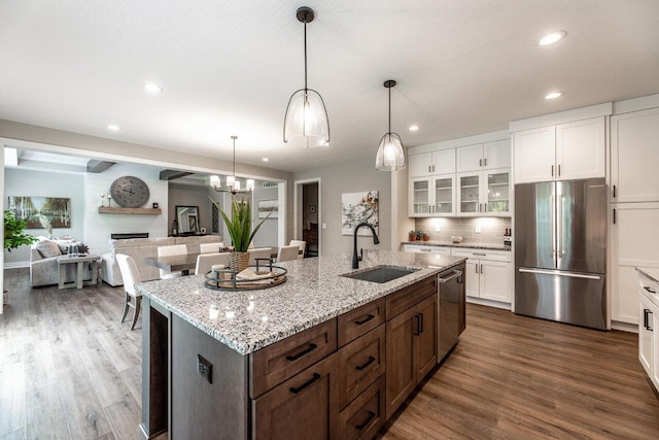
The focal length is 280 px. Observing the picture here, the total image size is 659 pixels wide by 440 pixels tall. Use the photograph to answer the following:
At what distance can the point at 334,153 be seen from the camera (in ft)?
17.5

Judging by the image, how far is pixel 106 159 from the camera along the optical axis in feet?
14.4

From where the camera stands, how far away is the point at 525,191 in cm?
360

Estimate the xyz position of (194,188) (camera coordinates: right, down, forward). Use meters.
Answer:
(-5.02, -1.18, 10.38)

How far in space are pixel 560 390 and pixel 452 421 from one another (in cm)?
99

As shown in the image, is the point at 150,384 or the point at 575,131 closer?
the point at 150,384

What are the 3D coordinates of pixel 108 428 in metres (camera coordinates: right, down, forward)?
(-1.34, 1.26, 1.70)

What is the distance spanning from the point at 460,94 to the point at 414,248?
2.51m

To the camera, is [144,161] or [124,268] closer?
[124,268]

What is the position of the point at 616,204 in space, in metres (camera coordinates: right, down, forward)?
(3.26, -0.18, 3.19)

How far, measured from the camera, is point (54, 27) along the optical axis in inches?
74.6

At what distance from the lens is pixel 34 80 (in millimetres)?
2602

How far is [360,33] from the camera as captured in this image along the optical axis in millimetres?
1965

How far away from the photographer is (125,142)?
4.52m

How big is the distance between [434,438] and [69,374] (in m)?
2.79

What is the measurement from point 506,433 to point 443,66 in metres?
2.68

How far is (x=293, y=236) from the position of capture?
7227 mm

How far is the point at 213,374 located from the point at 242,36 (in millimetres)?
2121

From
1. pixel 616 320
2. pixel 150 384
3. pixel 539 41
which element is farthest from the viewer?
pixel 616 320

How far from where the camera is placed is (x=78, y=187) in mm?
8055

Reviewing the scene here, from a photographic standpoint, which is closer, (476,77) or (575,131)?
(476,77)

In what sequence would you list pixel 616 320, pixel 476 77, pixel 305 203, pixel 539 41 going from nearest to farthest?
pixel 539 41, pixel 476 77, pixel 616 320, pixel 305 203

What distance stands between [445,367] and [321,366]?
1.73 metres
